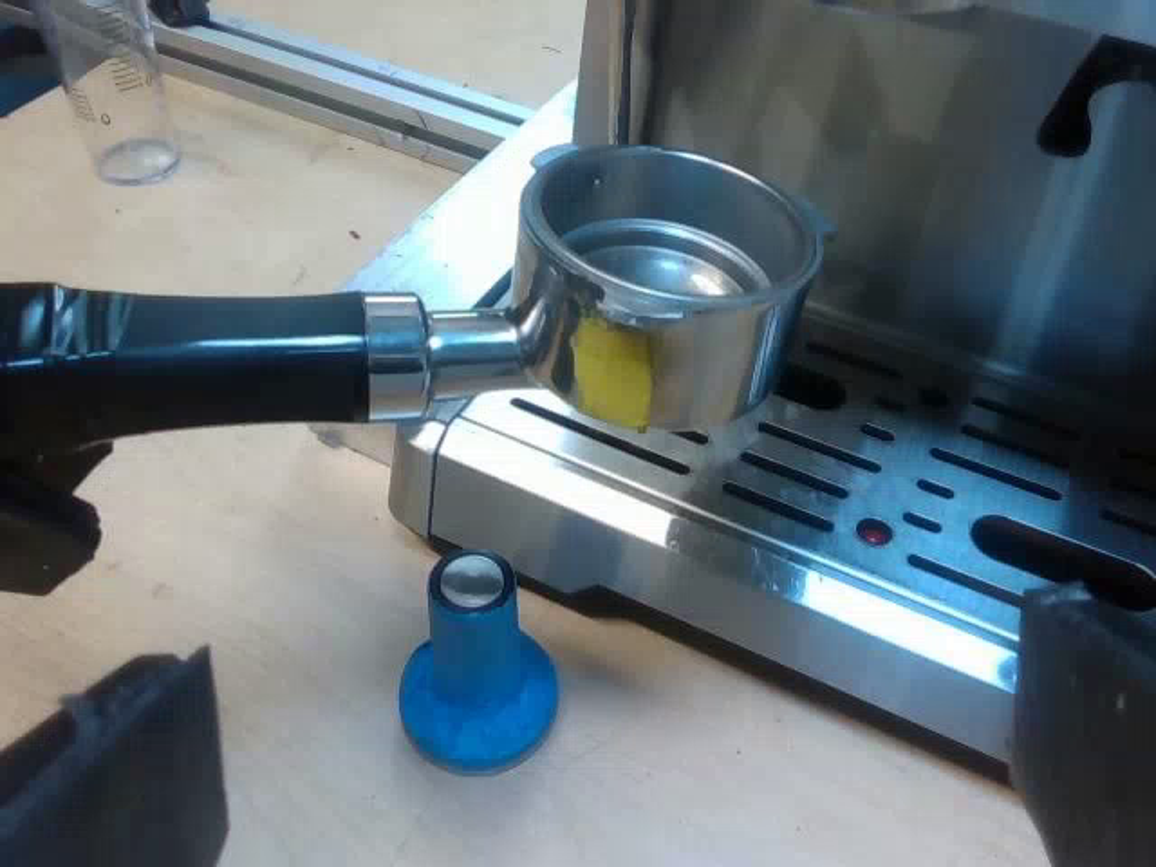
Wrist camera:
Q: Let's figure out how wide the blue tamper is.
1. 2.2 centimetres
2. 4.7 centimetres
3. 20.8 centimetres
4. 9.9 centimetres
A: 2
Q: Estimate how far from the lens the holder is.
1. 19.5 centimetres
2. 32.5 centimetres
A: 1
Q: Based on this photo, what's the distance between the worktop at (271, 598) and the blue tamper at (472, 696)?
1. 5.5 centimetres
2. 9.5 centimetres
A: 2
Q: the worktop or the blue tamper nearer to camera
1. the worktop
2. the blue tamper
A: 2
